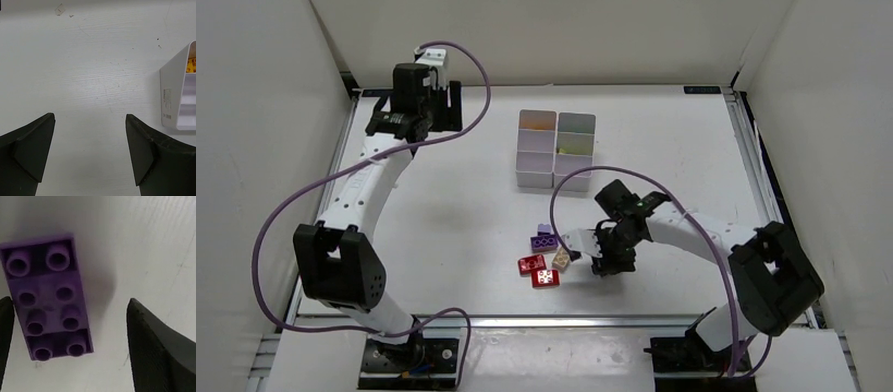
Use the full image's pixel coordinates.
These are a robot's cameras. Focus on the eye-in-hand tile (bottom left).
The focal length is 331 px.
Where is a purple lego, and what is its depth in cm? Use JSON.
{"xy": [44, 297], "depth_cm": 14.0}
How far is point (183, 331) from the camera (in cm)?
18.1
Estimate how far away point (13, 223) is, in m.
0.15
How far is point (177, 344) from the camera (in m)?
0.09
